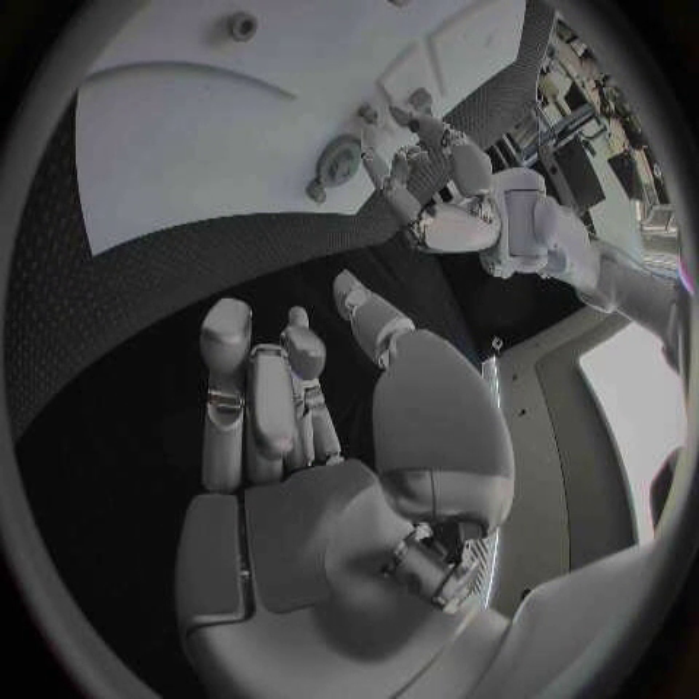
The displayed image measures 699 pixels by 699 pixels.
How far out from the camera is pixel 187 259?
0.527 feet

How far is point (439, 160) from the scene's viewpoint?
0.348 metres

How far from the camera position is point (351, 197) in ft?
0.976

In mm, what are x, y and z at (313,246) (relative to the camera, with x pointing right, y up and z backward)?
(-62, 166, -378)

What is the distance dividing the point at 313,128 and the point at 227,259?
164 mm

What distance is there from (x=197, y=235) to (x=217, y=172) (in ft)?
0.202

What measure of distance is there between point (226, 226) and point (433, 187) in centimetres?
59.4

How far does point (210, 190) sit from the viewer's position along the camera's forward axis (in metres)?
0.120

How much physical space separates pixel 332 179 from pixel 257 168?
9.1 centimetres

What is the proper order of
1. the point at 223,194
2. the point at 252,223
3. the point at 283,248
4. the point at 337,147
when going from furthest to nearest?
the point at 283,248 > the point at 252,223 > the point at 337,147 > the point at 223,194

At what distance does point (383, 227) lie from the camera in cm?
58.0

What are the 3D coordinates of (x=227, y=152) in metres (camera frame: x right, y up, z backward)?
(-0.088, 0.119, -0.104)

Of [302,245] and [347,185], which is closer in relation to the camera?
[347,185]

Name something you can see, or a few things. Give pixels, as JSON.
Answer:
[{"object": "palm", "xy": [313, 540]}]

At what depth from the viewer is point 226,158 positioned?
107mm

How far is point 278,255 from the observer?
1.015ft

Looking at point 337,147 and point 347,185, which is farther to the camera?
point 347,185

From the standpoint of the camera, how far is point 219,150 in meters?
0.098
